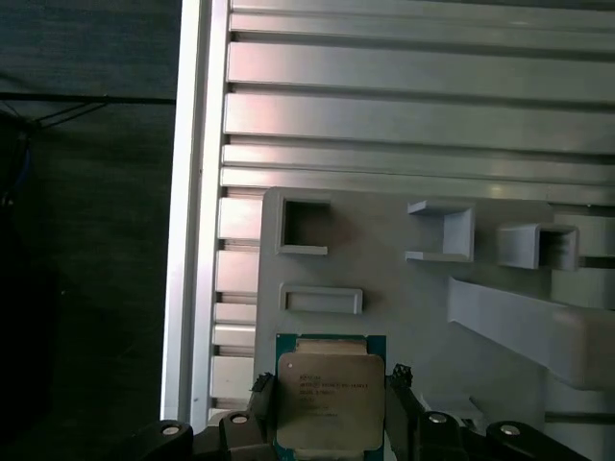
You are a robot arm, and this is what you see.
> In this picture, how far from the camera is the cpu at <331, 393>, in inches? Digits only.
6.0
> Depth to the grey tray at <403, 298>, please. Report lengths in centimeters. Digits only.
28.0
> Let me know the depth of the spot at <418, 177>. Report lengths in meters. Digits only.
0.288
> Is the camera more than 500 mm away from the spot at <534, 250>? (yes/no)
no
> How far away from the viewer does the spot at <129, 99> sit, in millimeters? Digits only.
1098
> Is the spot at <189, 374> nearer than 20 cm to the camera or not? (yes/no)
no
